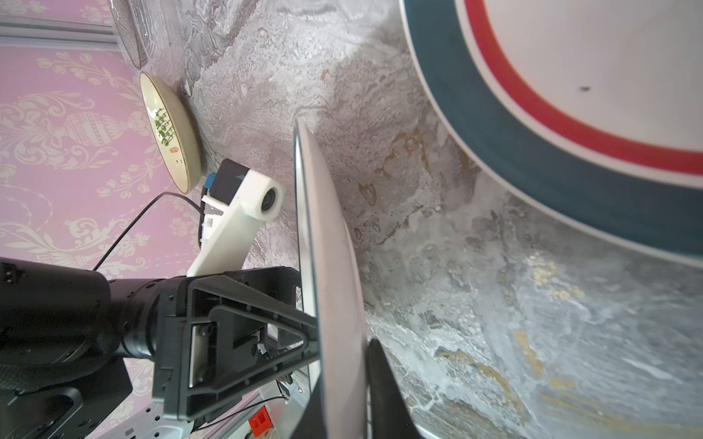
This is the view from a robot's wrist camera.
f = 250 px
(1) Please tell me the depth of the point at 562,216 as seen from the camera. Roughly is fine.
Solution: Roughly 76 mm from the viewpoint.
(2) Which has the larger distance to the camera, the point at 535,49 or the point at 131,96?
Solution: The point at 131,96, I'd say.
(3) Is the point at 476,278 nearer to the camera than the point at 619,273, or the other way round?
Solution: That's the point at 619,273.
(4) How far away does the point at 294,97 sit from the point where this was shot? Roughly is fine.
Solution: That's 183 mm.
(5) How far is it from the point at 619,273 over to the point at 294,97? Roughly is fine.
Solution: That's roughly 195 mm.
